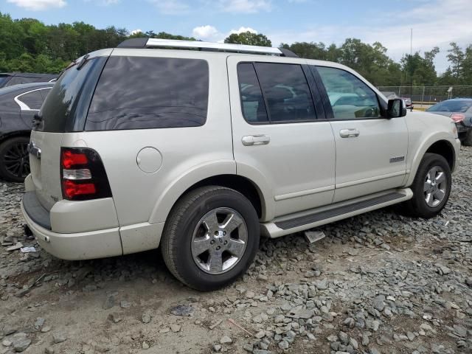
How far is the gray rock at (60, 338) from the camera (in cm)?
252.5
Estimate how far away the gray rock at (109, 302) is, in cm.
293.2
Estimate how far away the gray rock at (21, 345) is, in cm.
246.3
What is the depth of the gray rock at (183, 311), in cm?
284.6
